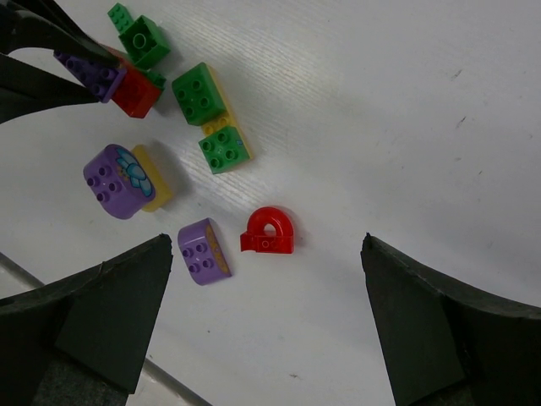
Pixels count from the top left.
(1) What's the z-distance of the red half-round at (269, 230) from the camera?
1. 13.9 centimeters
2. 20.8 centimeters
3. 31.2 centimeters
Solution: 3
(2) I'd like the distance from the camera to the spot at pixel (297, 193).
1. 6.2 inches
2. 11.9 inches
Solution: 2
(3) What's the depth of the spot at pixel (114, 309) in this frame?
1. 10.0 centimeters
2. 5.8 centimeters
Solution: 1
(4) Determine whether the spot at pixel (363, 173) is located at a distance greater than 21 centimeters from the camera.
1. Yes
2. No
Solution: 1
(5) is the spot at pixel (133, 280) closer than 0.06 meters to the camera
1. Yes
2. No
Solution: 2
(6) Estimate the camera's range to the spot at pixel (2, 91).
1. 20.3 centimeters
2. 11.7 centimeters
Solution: 1
